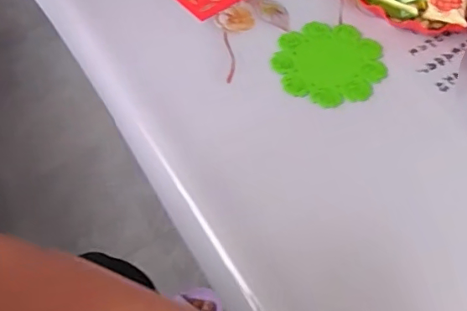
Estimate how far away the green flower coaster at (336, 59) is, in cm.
77.5
